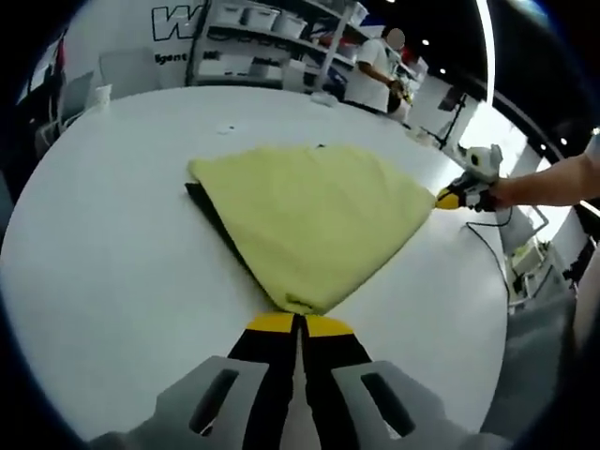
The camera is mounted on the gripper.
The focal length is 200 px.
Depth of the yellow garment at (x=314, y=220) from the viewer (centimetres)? 18.6 centimetres
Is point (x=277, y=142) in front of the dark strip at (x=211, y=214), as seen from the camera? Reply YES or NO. NO
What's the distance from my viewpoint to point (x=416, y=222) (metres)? 0.261 metres
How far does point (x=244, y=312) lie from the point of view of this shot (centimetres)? 11.7 centimetres
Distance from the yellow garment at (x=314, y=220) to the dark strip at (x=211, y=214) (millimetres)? 95 millimetres
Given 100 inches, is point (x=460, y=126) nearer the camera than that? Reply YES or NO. NO
